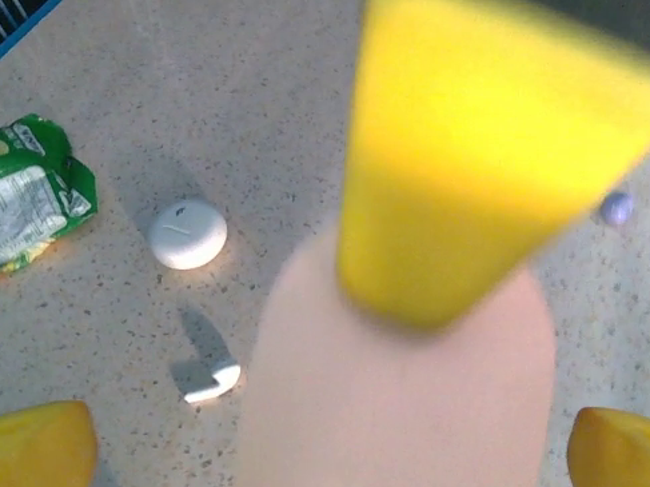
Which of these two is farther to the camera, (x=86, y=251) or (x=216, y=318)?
(x=86, y=251)

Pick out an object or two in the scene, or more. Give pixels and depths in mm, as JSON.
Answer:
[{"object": "white round case", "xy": [187, 232], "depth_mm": 319}]

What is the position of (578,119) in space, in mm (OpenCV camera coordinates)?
(24, -12, 49)

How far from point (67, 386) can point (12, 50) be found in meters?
0.39

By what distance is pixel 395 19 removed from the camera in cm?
5.1

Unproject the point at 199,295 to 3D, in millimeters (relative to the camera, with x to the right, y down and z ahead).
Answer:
(-76, 32, 315)

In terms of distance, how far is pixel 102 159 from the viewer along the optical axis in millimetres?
399

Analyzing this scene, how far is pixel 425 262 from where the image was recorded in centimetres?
6.1

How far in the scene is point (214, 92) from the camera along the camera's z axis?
434 mm

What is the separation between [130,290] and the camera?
1.059ft

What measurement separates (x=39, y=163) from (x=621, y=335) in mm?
385

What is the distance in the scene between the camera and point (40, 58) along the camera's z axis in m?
0.50

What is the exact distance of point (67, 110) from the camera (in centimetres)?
44.3

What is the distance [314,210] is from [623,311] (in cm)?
19.1

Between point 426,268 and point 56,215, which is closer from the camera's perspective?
point 426,268

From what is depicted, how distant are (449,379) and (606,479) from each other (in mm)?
38

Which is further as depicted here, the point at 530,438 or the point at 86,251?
the point at 86,251

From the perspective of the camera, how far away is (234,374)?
0.897 feet
